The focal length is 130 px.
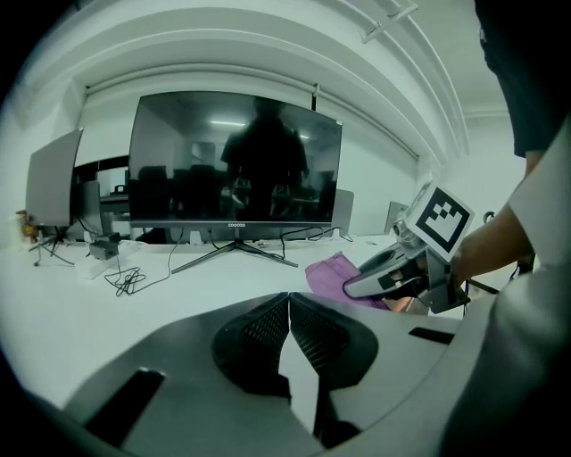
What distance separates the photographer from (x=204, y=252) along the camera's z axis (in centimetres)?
39.3

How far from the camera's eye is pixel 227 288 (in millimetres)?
253

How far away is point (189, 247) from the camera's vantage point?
1.328 ft

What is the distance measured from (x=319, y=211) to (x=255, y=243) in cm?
26.6

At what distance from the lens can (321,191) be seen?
40.3cm

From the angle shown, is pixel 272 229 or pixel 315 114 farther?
pixel 272 229

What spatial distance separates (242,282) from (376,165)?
4.459 feet

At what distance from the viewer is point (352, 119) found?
2.737 ft

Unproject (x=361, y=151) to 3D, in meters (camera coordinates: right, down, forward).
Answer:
(0.612, -0.622, 0.928)

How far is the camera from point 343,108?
787 millimetres

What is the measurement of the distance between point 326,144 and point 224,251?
1.489 ft

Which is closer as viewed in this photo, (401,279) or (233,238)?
(401,279)

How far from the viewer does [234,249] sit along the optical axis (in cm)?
43.6

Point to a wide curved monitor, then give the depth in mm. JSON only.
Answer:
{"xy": [235, 161], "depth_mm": 299}

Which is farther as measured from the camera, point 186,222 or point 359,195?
point 359,195

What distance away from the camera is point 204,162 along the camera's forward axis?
0.900 ft

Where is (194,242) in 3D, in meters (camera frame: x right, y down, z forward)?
(-0.324, 0.053, 0.421)

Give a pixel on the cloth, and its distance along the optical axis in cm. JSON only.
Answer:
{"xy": [335, 273], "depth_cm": 20.1}

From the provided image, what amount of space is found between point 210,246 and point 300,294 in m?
0.432
